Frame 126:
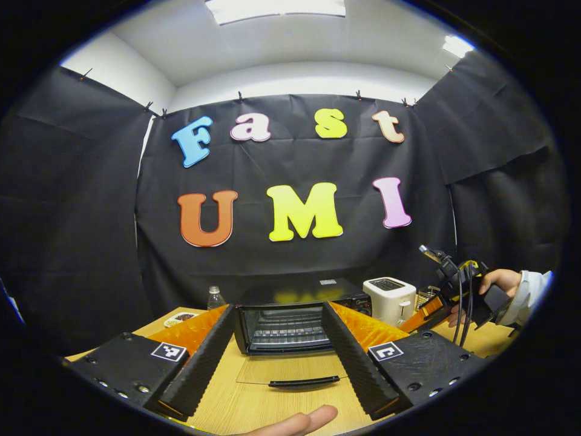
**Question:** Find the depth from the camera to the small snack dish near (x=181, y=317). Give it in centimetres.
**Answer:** 54.8 cm.

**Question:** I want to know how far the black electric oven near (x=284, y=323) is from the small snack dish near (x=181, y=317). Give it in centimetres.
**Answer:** 39.0 cm.

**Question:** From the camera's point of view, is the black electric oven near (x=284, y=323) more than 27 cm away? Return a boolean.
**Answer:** True

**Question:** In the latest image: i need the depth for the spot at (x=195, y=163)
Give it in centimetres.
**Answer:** 89.7 cm.

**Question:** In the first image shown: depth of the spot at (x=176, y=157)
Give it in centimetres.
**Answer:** 89.2 cm.

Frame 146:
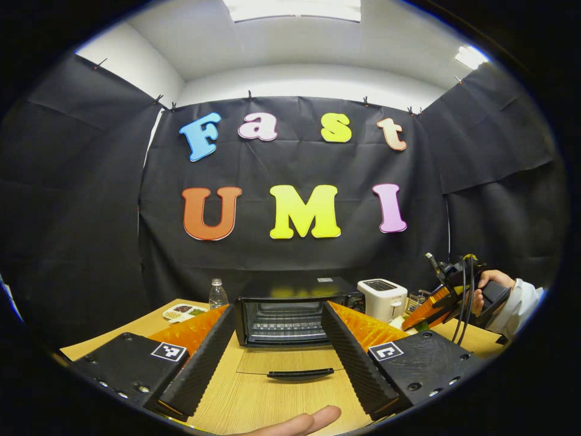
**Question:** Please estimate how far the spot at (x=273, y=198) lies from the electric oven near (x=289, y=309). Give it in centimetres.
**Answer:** 56.2 cm.

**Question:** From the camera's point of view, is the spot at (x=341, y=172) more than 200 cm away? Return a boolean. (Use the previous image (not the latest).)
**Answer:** False

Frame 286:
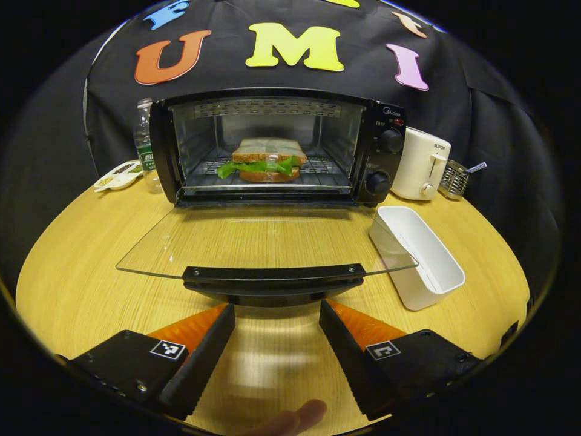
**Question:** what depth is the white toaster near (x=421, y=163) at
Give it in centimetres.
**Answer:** 27.3 cm.

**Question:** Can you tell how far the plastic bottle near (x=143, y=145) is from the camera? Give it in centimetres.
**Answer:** 24.6 cm.

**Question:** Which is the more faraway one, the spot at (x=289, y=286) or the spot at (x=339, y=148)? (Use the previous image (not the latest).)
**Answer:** The spot at (x=339, y=148).

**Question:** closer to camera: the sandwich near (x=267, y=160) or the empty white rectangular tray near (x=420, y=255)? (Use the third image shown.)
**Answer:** The empty white rectangular tray.

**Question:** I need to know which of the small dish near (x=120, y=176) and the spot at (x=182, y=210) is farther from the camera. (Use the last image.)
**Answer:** The small dish near (x=120, y=176).

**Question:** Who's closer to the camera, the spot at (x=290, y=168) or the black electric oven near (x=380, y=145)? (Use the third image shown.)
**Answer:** The black electric oven near (x=380, y=145).

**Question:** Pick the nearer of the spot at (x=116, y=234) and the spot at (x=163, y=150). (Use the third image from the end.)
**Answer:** The spot at (x=116, y=234).

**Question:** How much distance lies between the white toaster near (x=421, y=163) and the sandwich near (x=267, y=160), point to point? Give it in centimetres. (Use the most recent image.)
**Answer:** 26.5 cm.

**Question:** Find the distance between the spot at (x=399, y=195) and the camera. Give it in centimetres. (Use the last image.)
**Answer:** 33.2 cm.

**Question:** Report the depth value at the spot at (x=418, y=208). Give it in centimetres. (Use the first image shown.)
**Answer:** 83.8 cm.

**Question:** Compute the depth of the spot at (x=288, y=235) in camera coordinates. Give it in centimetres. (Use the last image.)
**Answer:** 24.1 cm.

